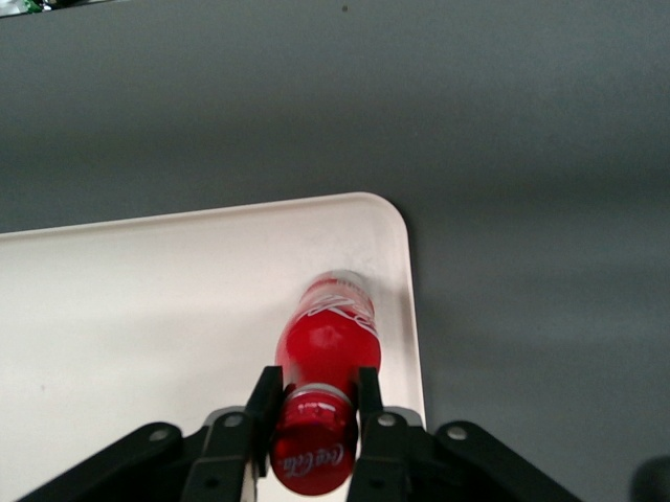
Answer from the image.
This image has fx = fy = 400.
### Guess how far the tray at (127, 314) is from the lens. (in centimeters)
32.5 centimeters.

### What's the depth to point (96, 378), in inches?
12.9 inches.

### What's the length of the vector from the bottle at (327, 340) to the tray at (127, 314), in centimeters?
23.2 centimeters.

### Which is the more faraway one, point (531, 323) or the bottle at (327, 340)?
Point (531, 323).

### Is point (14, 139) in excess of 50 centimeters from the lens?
No.

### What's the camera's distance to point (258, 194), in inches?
12.5 inches.

